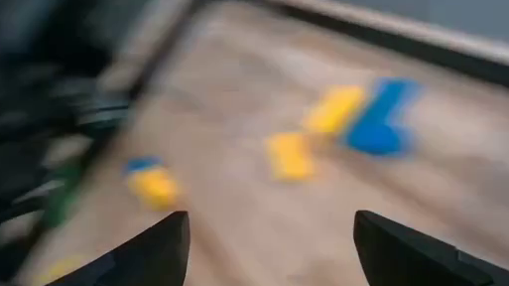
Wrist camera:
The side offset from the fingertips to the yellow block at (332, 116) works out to 8.8 cm right.
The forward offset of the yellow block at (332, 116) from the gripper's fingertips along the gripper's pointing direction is 26.8 cm.
